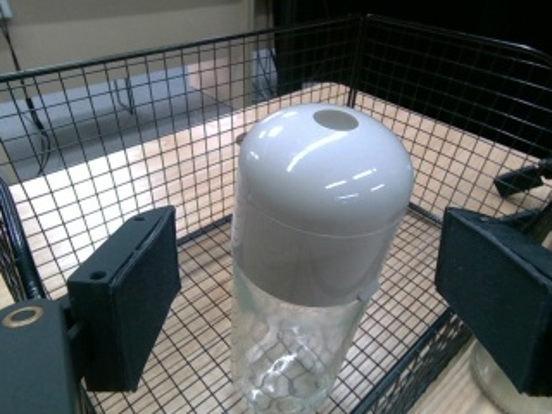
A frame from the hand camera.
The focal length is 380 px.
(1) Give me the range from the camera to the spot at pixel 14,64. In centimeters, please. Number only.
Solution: 123.5
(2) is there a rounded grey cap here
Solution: yes
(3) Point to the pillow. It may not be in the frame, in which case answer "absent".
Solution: absent
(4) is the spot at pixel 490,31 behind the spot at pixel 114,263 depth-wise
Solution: yes
